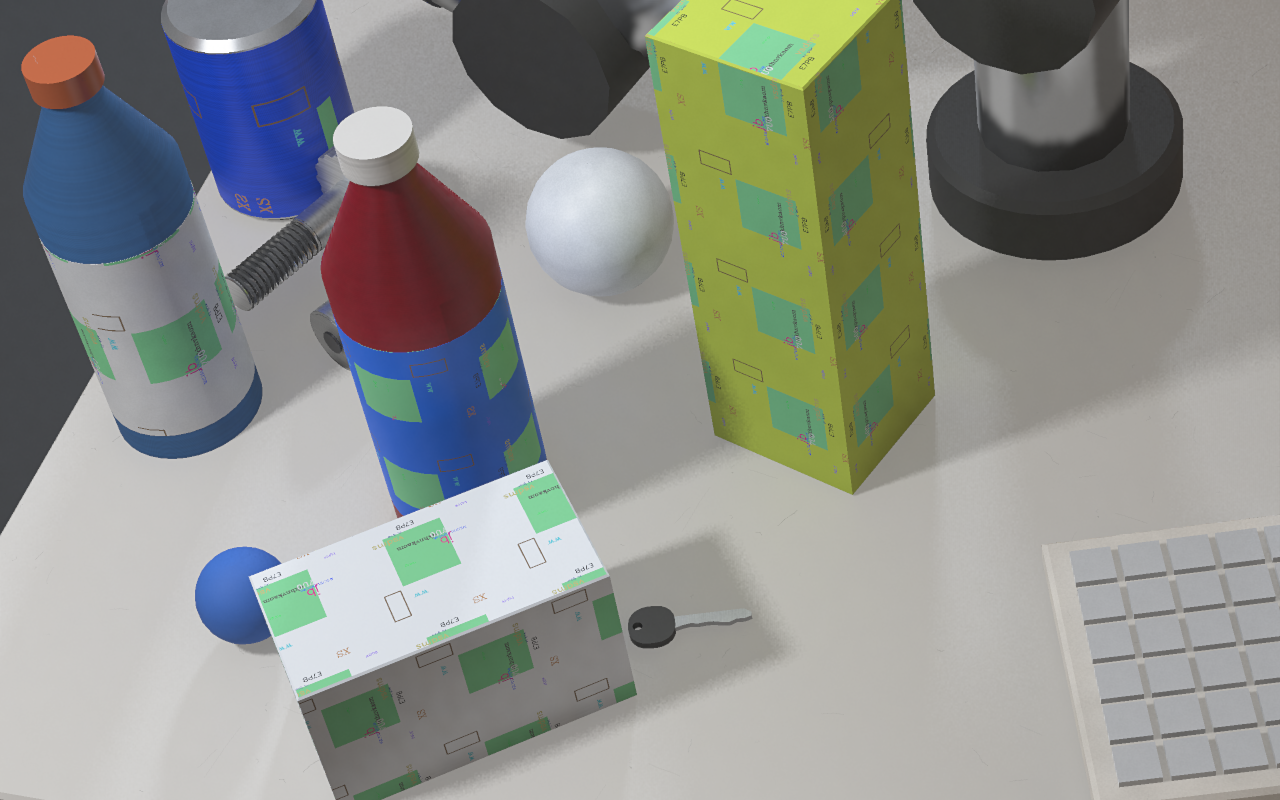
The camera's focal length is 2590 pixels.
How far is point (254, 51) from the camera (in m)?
1.173
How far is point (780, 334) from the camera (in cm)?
103.0
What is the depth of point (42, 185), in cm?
105.0
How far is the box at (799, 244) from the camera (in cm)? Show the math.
Real span ≈ 9.6 cm
Edge pixels: (683, 254), (921, 234)
Apparent span = √((921 − 683)² + (254 − 234)²) = 239 px
Distance = focal length × real span ÷ apparent span = 2590 × 9.6 ÷ 239 = 104.0 cm
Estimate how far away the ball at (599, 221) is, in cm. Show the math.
Real span ≈ 6.5 cm
Edge pixels: (547, 169), (651, 274)
Apparent span = √((651 − 547)² + (274 − 169)²) = 148 px
Distance = focal length × real span ÷ apparent span = 2590 × 6.5 ÷ 148 = 113.8 cm
